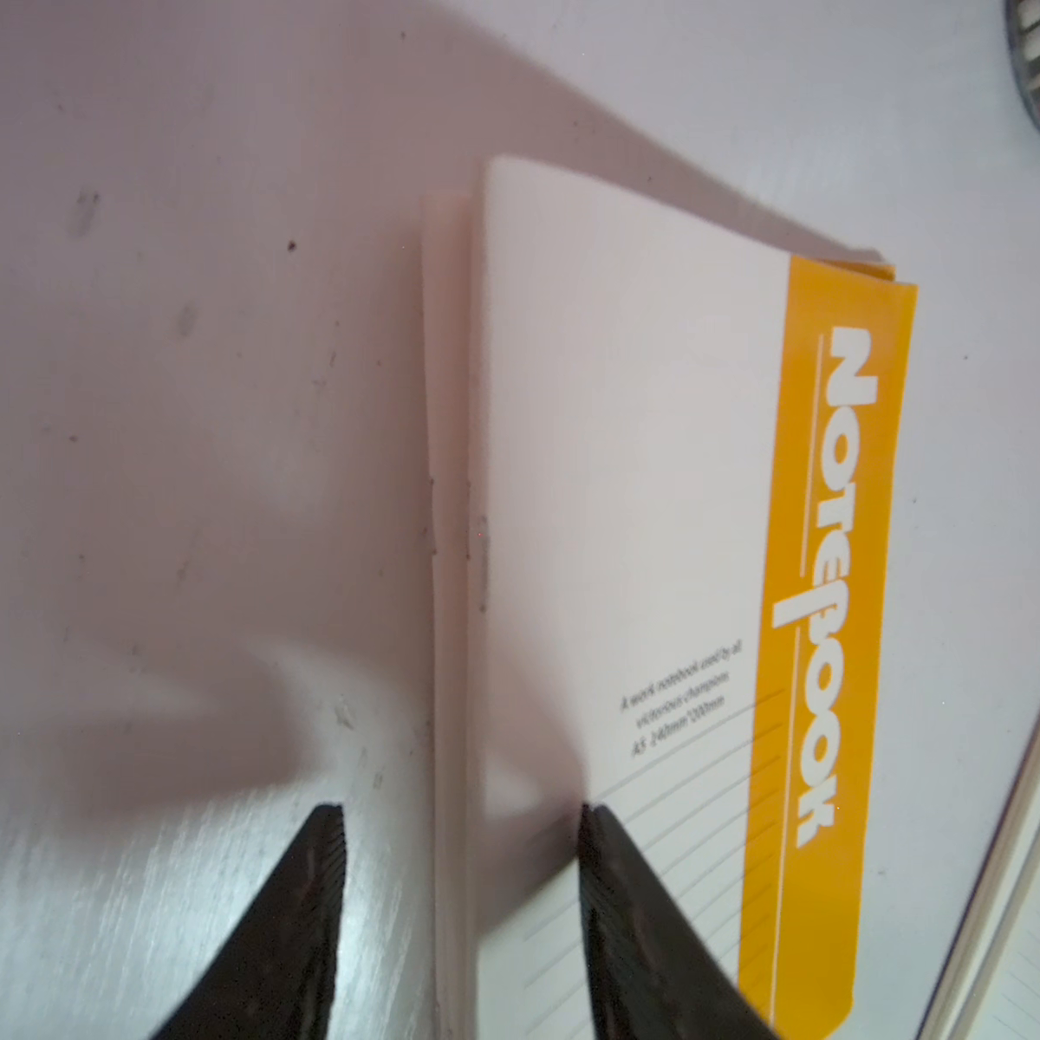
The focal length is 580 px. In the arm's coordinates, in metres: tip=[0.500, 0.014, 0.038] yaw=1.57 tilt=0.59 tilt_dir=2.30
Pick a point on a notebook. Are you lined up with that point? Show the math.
Notebook: pixel (664, 373)
Where the gripper would land: (408, 777)
Offset right in the image ≈ 0.042 m
Offset up in the image ≈ 0.073 m
Image right, in the arm's axes = (cos(yaw), sin(yaw)) = (cos(1.57), sin(1.57)) = (0.001, 1.000)
Image up, in the arm's axes = (-sin(yaw), cos(yaw)) = (-1.000, 0.001)
Move = offset right · image right + offset up · image up = 0.042 · (0.001, 1.000) + 0.073 · (-1.000, 0.001) = (-0.073, 0.042) m
Goal = tip + move = (0.500, 0.014) + (-0.073, 0.042) = (0.427, 0.056) m
Distance to move = √((-0.073)² + 0.042²) = 0.084 m
Lined up (within 0.02 m)? 0.084 ≥ 0.02, so no
